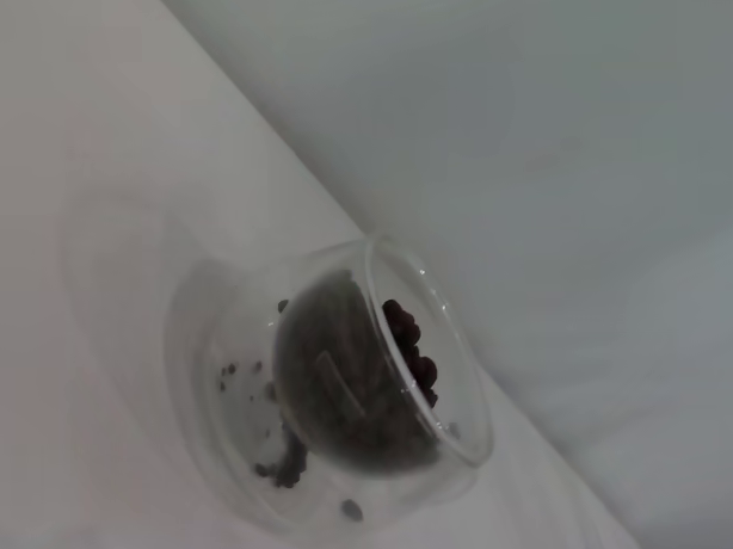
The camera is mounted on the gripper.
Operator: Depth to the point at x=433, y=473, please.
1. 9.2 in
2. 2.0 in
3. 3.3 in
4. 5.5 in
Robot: 1
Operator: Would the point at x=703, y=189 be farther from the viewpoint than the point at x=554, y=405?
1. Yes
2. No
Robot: 2
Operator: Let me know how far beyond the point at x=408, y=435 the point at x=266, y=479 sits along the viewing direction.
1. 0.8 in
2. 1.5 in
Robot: 2
